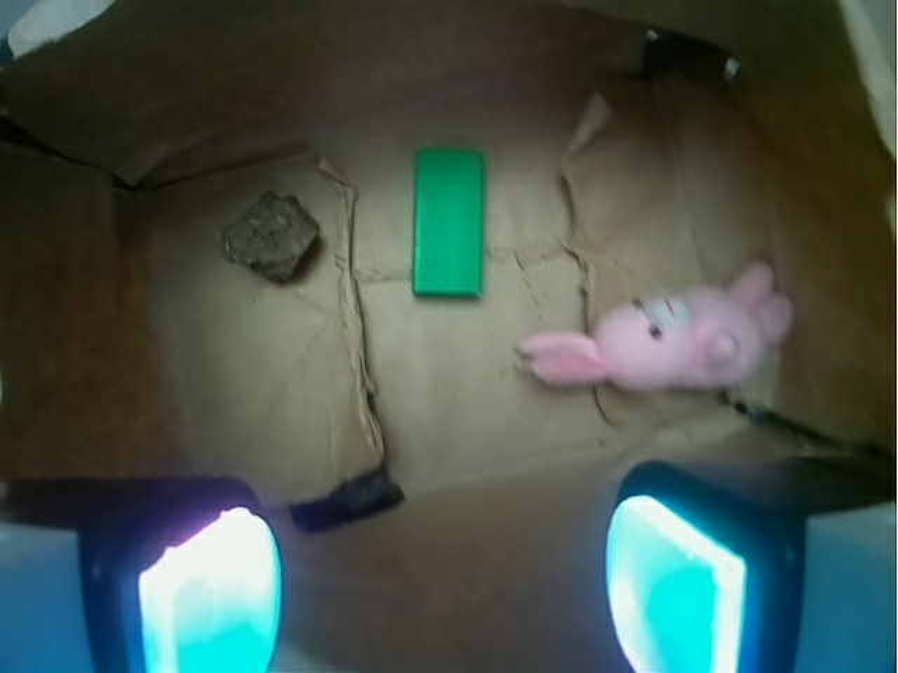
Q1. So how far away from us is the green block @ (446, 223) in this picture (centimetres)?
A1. Estimated at 19.9 cm.

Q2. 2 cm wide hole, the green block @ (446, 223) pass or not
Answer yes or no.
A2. no

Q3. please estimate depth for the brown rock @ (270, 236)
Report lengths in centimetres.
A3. Roughly 19.5 cm from the viewpoint.

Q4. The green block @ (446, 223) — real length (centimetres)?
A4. I make the green block @ (446, 223) about 6.5 cm.

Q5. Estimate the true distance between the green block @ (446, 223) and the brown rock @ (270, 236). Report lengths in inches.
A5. roughly 3.0 in

